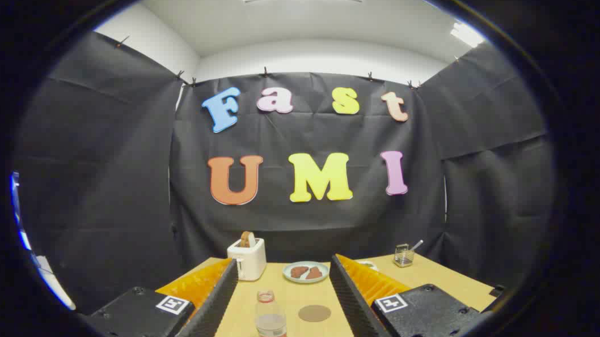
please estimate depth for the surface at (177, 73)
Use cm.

111.2 centimetres.

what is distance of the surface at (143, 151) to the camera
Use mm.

709 millimetres.

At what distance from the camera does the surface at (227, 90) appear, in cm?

110.6 centimetres.

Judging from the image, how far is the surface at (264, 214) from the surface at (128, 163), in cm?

80.1 centimetres.

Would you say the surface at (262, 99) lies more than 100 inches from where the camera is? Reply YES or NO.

NO.

